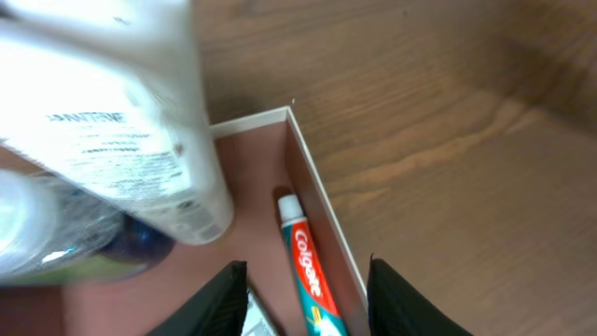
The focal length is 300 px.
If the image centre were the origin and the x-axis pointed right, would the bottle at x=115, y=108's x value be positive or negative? negative
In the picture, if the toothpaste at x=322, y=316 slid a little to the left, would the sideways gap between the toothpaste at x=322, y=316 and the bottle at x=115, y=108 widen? no
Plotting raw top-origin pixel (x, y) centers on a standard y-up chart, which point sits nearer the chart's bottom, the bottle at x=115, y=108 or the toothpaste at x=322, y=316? the bottle
